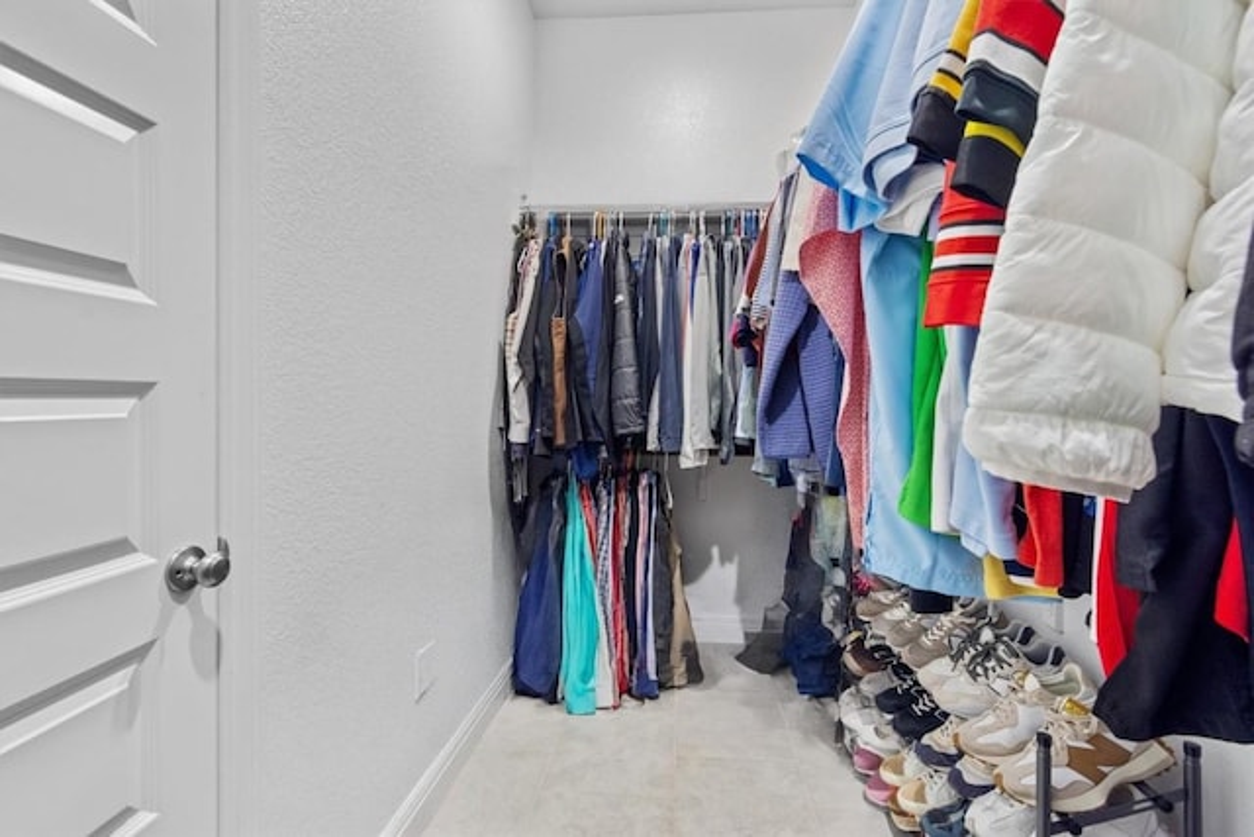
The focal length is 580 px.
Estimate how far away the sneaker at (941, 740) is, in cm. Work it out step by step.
Edge pixels: (947, 718), (947, 767)
True span across the line of sight ≈ 11.2 cm
Span in the image = 767 - 718 = 49 px
Depth = focal length * true span / span in the image = 580 * 11.2 / 49 = 132.6 cm
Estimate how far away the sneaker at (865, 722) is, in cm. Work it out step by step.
Edge pixels: (840, 720), (885, 719)
True span across the line of sight ≈ 12.9 cm
Span in the image = sqrt((885 - 840)^2 + (720 - 719)^2) = 45 px
Depth = focal length * true span / span in the image = 580 * 12.9 / 45 = 166.3 cm
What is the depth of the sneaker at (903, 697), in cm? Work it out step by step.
Edge pixels: (878, 708), (923, 689)
True span across the line of sight ≈ 13.3 cm
Span in the image = sqrt((923 - 878)^2 + (708 - 689)^2) = 49 px
Depth = focal length * true span / span in the image = 580 * 13.3 / 49 = 157.4 cm
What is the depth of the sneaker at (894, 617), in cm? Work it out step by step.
Edge pixels: (869, 632), (910, 609)
True span across the line of sight ≈ 13.4 cm
Span in the image = sqrt((910 - 869)^2 + (632 - 609)^2) = 47 px
Depth = focal length * true span / span in the image = 580 * 13.4 / 47 = 165.4 cm
